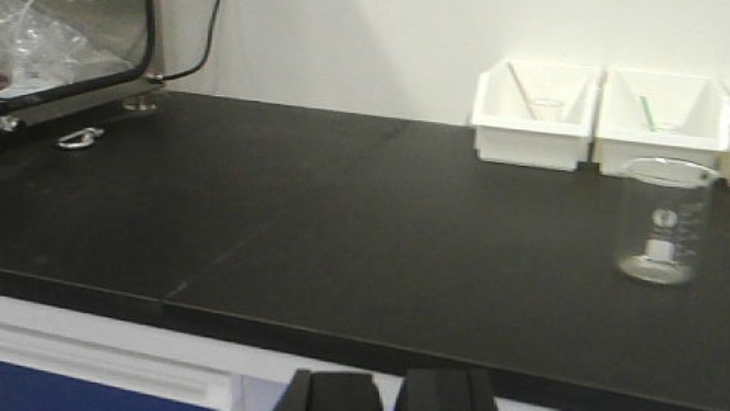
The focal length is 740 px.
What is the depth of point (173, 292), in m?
0.61
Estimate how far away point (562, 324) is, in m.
0.57
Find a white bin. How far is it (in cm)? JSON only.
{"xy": [655, 115], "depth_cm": 114.4}
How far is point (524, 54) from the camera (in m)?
1.17
